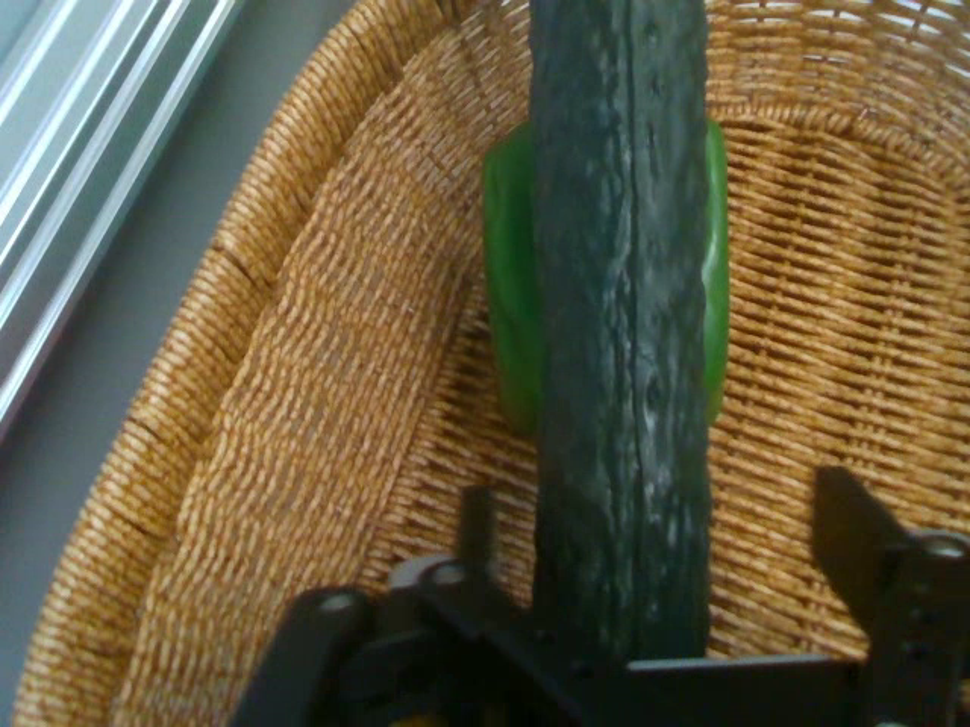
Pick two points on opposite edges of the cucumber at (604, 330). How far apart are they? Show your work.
Real size ≈ 3.1 cm
Opposite edges: (544, 331), (701, 330)
Apparent size = √((701 − 544)² + (331 − 330)²) = 157 px
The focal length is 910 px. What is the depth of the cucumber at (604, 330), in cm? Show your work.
Distance = focal length × real size / apparent size = 910 × 3.1 / 157 = 18.0 cm
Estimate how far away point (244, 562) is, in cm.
23.6
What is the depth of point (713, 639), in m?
0.239
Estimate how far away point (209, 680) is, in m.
0.225
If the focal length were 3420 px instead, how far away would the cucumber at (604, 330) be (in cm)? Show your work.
Distance = focal length × real size / apparent size = 3420 × 3.1 / 157 = 67.5 cm
